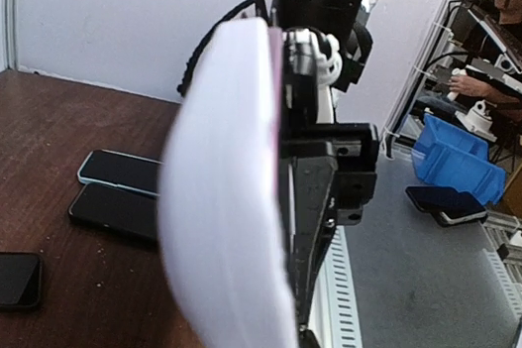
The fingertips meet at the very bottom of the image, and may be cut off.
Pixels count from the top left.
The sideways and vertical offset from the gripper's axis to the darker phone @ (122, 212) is 20cm left and 13cm down.
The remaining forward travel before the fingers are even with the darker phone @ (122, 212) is 29cm.
